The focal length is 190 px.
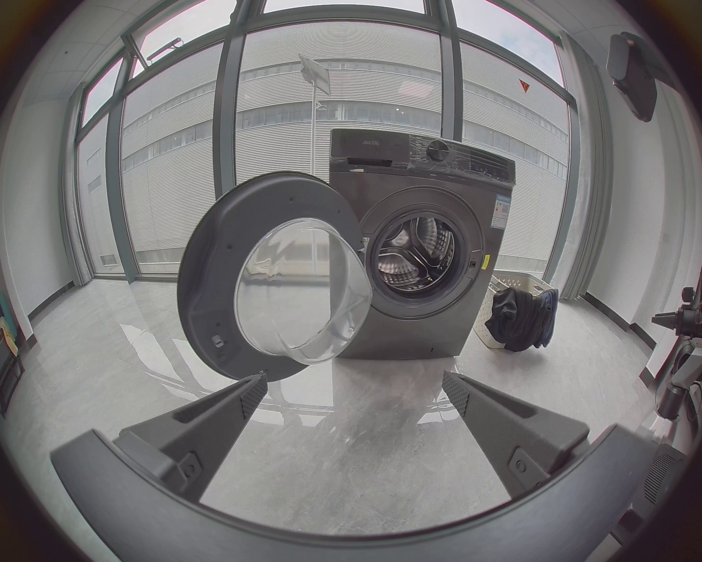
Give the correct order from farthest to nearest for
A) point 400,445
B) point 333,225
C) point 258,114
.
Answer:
point 258,114, point 400,445, point 333,225

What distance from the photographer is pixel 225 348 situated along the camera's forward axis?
0.274 metres

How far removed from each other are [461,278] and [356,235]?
40.3cm

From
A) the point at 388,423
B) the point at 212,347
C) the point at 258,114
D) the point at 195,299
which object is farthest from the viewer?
the point at 258,114

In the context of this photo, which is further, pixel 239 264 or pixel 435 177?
pixel 435 177

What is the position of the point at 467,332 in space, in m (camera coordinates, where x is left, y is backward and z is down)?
(-0.488, -0.709, 0.219)

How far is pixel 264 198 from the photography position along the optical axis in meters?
0.262

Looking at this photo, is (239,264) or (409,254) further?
(409,254)

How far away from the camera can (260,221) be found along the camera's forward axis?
269 millimetres

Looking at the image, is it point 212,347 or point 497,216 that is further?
point 497,216

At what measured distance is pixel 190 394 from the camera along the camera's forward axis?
53.7 centimetres

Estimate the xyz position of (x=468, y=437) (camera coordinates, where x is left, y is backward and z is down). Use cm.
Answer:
(-39.2, -45.5, 52.0)

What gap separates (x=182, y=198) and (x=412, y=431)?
1.972m

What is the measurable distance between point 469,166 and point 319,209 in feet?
1.464

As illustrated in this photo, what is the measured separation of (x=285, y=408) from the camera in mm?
565

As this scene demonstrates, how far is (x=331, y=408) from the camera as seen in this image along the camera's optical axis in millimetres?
580

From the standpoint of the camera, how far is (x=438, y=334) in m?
0.709

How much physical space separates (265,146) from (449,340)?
151.5 cm

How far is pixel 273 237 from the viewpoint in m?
0.291

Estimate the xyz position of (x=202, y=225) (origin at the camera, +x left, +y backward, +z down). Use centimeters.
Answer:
(20.4, -21.6, -7.5)

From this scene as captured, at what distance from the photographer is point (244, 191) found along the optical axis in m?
0.240

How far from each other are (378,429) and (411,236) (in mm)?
642

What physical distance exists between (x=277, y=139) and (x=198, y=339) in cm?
128.0
